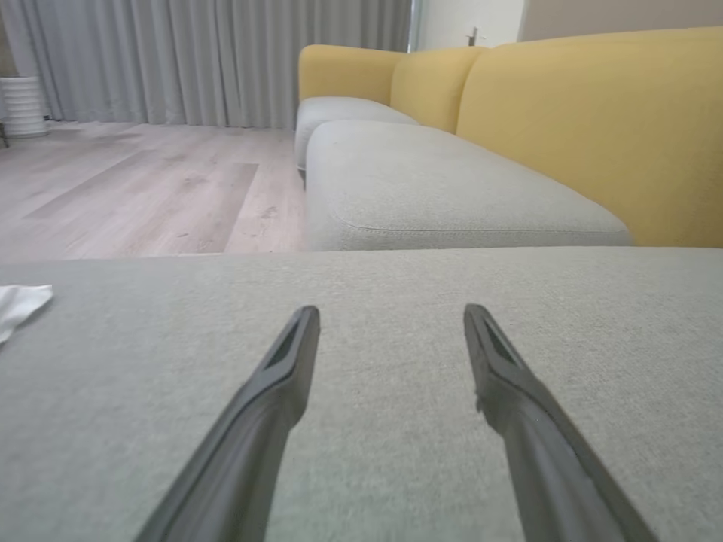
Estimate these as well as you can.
### The point at (656, 242) vs the point at (16, 214): is the first one farther from the camera?
No

### Estimate how far from the lens the point at (60, 205) is. Round it. Write numbers in words.
One hundred forty-six centimetres

### Give the pixel coordinates of a yellow backrest.
(645, 128)

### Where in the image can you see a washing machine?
No washing machine in view

